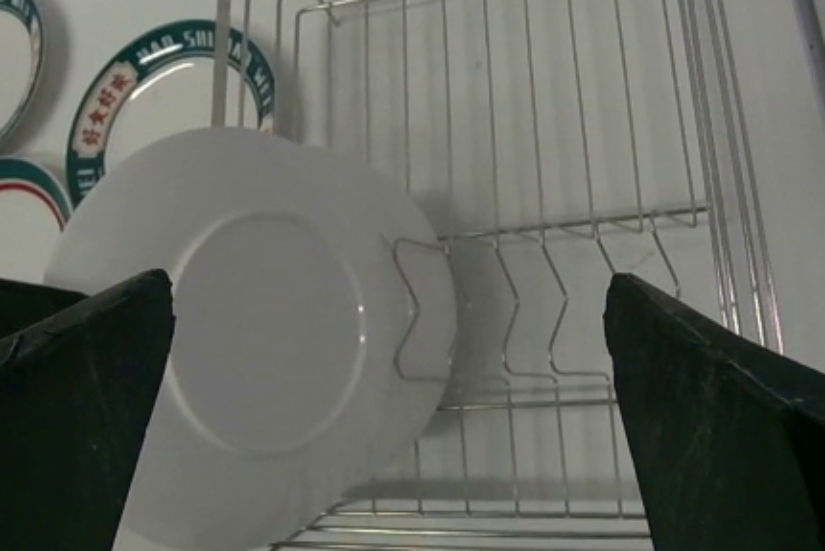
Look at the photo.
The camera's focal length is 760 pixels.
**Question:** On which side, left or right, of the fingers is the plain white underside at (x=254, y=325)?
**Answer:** left

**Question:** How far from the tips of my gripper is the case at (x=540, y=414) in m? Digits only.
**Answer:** not found

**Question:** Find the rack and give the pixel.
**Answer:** (x=589, y=85)

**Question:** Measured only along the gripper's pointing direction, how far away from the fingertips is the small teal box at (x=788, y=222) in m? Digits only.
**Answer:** not visible

